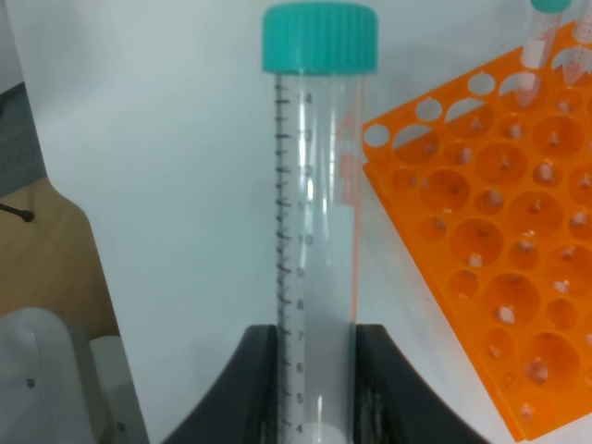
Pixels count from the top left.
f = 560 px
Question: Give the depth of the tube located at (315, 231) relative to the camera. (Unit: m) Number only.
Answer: 0.102

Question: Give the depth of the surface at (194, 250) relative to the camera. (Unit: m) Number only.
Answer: 0.343

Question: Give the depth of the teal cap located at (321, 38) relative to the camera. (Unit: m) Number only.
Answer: 0.092

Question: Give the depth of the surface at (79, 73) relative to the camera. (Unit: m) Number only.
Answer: 0.403

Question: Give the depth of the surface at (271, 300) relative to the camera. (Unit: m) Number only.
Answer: 0.325

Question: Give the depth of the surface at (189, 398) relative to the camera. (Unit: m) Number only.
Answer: 0.317

